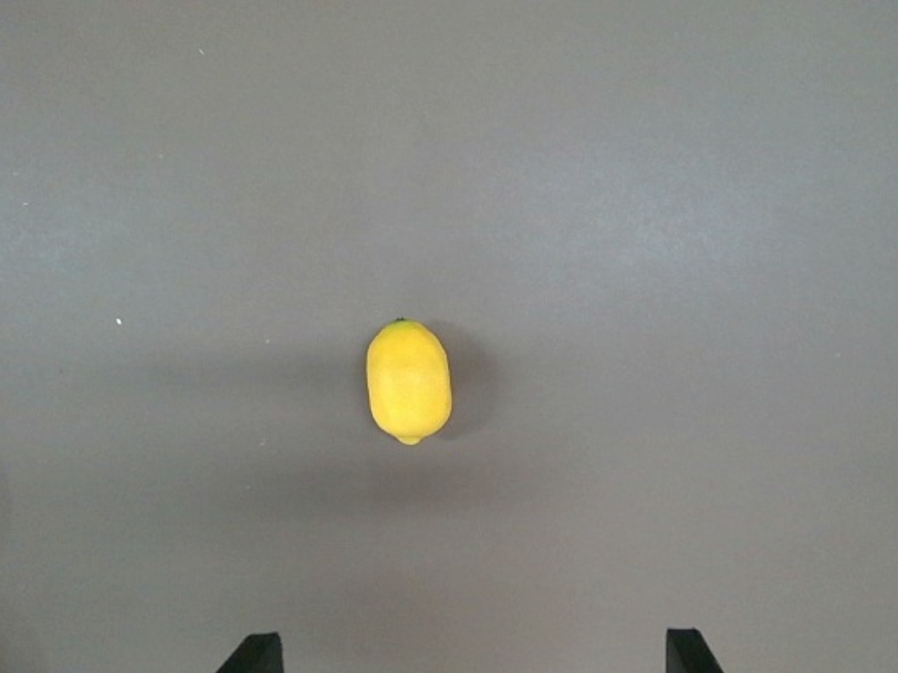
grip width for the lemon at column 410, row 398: 2.3 inches
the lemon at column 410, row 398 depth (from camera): 17.9 inches
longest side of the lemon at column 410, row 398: 3.6 inches
